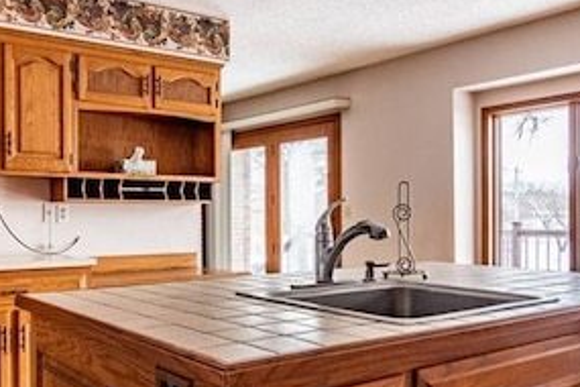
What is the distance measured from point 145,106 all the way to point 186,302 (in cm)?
241

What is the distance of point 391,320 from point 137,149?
289 centimetres

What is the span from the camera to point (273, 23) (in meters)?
4.42

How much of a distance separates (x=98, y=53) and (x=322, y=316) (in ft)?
8.90

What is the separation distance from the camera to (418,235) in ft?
17.8

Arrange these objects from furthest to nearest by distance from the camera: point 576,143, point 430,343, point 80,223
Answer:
1. point 576,143
2. point 80,223
3. point 430,343

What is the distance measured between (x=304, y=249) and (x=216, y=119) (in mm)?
2584

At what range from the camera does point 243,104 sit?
6999mm

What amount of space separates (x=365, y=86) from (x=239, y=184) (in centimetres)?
205

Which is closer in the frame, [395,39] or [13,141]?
[13,141]

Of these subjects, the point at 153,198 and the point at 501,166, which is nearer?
the point at 153,198

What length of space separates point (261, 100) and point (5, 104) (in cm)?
385

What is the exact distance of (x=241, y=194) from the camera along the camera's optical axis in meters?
7.16

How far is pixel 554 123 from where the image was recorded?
5.02 meters

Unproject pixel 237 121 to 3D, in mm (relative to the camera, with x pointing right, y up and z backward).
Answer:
(-622, 790, -6933)

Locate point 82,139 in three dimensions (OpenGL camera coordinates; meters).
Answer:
(-1.34, 0.35, -3.85)

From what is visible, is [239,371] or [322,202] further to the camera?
[322,202]

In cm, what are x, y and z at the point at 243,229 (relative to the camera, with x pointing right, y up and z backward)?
(-57, -42, -715)

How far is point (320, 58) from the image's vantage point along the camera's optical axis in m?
5.46

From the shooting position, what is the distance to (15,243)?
134 inches

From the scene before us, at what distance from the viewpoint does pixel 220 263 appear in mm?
7209

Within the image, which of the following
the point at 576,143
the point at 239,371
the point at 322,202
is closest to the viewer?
the point at 239,371

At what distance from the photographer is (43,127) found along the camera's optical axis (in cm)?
332
